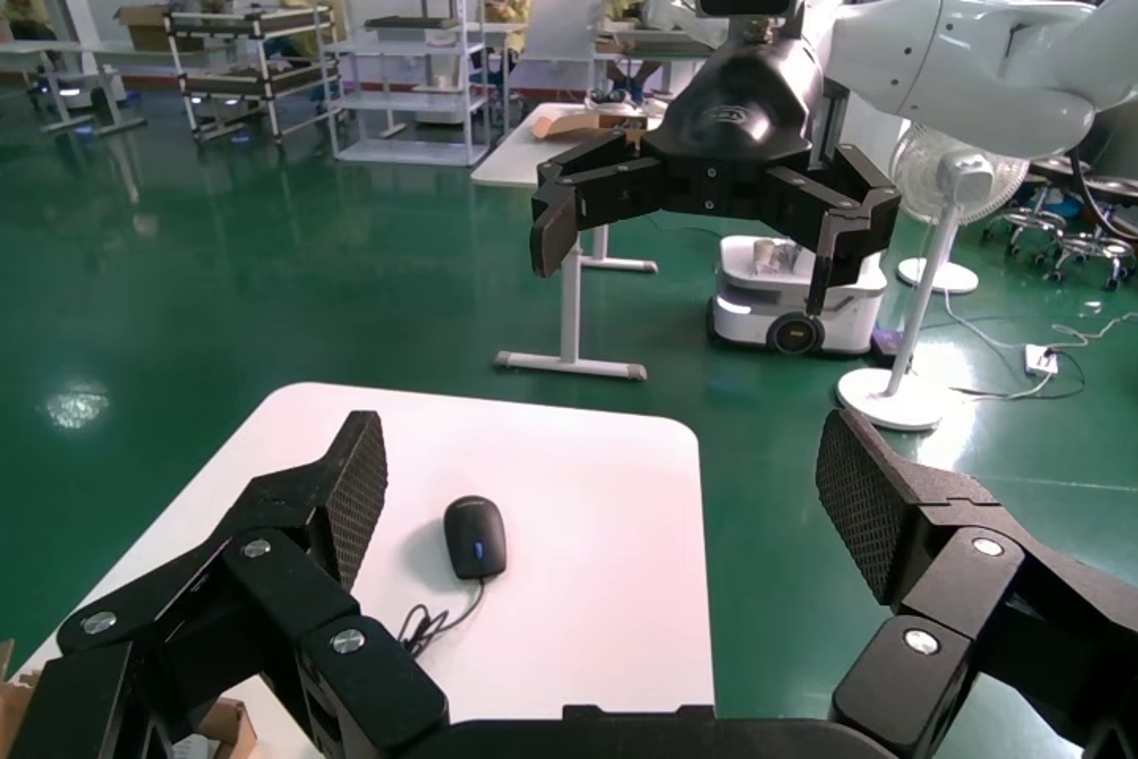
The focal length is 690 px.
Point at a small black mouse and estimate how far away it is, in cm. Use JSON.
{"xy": [474, 528], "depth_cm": 62.9}
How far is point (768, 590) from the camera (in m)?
1.643
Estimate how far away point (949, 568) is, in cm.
9.9
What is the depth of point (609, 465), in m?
0.792
